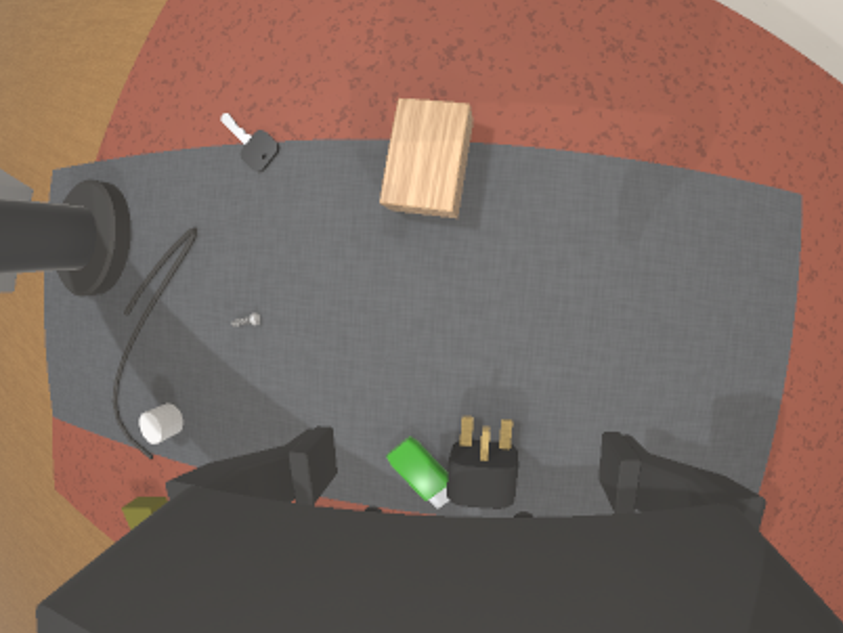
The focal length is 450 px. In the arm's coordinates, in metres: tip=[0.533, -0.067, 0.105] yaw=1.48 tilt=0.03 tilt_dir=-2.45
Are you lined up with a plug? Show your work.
Plug: pixel (483, 470)
Going straight down, the gripper lands at: (479, 390)
Gap right in the image ≈ 0.005 m
Gap up in the image ≈ -0.032 m
Image right, in the arm's axes = (cos(yaw), sin(yaw)) = (cos(1.48), sin(1.48)) = (0.091, 0.996)
Image up, in the arm's axes = (-sin(yaw), cos(yaw)) = (-0.996, 0.091)
Move = gap right * image right + gap up * image up = 0.005 * (0.091, 0.996) + (-0.032) * (-0.996, 0.091) = (0.032, 0.002) m
Target = tip + move = (0.533, -0.067) + (0.032, 0.002) = (0.565, -0.065) m
Length of the move = sqrt(0.032^2 + 0.002^2) = 0.032 m
Lined up (within 0.02 m)? 0.032 >= 0.02, so no
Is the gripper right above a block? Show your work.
Block: pixel (426, 158)
Going straight down, the gripper lands at: (479, 390)
Gap right in the image ≈ -0.027 m
Gap up in the image ≈ 0.126 m
Image right, in the arm's axes = (cos(yaw), sin(yaw)) = (cos(1.48), sin(1.48)) = (0.091, 0.996)
Image up, in the arm's axes = (-sin(yaw), cos(yaw)) = (-0.996, 0.091)
Move = gap right * image right + gap up * image up = -0.027 * (0.091, 0.996) + 0.126 * (-0.996, 0.091) = (-0.128, -0.015) m
Target = tip + move = (0.533, -0.067) + (-0.128, -0.015) = (0.405, -0.082) m
Length of the move = sqrt((-0.128)^2 + (-0.015)^2) = 0.129 m
Lined up (within 0.02 m)? 0.129 >= 0.02, so no
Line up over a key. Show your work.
Key: pixel (254, 145)
Going straight down, the gripper lands at: (479, 390)
Gap right in the image ≈ -0.143 m
Gap up in the image ≈ 0.151 m
Image right, in the arm's axes = (cos(yaw), sin(yaw)) = (cos(1.48), sin(1.48)) = (0.091, 0.996)
Image up, in the arm's axes = (-sin(yaw), cos(yaw)) = (-0.996, 0.091)
Move = gap right * image right + gap up * image up = -0.143 * (0.091, 0.996) + 0.151 * (-0.996, 0.091) = (-0.163, -0.129) m
Target = tip + move = (0.533, -0.067) + (-0.163, -0.129) = (0.370, -0.196) m
Length of the move = sqrt((-0.163)^2 + (-0.129)^2) = 0.208 m
Lined up before the move (within 0.02 m)? 0.208 >= 0.02, so no
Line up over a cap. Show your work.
Cap: pixel (160, 424)
Going straight down, the gripper lands at: (479, 390)
Gap right in the image ≈ -0.215 m
Gap up in the image ≈ -0.031 m
Image right, in the arm's axes = (cos(yaw), sin(yaw)) = (cos(1.48), sin(1.48)) = (0.091, 0.996)
Image up, in the arm's axes = (-sin(yaw), cos(yaw)) = (-0.996, 0.091)
Move = gap right * image right + gap up * image up = -0.215 * (0.091, 0.996) + (-0.031) * (-0.996, 0.091) = (0.011, -0.217) m
Target = tip + move = (0.533, -0.067) + (0.011, -0.217) = (0.544, -0.284) m
Length of the move = sqrt(0.011^2 + (-0.217)^2) = 0.217 m
Lined up before the move (within 0.02 m)? 0.217 >= 0.02, so no
